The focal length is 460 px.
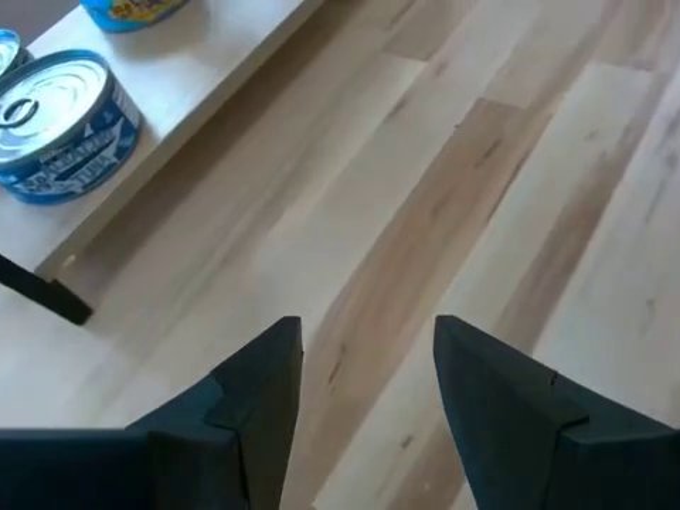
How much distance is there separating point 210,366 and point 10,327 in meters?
0.13

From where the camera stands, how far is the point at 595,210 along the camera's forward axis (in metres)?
0.21

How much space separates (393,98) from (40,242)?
0.694 feet

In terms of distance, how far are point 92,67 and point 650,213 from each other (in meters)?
0.28

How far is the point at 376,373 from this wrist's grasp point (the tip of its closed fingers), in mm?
93

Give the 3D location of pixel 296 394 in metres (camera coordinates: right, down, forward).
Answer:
(-0.009, 0.029, 0.095)

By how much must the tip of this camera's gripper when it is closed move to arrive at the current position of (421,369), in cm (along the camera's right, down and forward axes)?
(2.6, 2.8, 8.4)

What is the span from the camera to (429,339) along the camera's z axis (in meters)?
0.20

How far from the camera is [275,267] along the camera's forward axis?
238 millimetres

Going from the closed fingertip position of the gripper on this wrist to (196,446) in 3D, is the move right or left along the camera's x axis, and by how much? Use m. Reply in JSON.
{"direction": "left", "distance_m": 0.022}

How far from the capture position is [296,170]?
27.1 cm

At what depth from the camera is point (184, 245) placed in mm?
259

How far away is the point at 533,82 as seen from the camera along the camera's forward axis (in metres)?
0.27

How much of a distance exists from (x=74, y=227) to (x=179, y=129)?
2.95 inches

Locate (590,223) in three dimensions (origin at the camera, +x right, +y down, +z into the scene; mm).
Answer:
(115, -15, 212)

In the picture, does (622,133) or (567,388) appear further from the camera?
(622,133)

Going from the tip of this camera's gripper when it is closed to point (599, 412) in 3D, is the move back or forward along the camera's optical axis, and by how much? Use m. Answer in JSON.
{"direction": "back", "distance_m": 0.047}

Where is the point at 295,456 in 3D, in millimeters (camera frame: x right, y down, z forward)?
(-18, 82, 186)

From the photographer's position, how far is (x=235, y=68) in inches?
10.45

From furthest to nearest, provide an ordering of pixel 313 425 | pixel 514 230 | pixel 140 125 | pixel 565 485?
pixel 140 125, pixel 514 230, pixel 313 425, pixel 565 485

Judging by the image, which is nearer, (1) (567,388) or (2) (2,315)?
(1) (567,388)

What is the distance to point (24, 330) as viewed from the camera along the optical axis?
0.826 ft

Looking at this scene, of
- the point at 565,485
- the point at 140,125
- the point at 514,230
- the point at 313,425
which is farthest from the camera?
the point at 140,125

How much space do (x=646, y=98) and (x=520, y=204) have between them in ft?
0.31

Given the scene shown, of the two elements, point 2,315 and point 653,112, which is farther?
point 2,315

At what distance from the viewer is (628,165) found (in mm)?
224

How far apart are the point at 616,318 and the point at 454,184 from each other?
9.8 centimetres
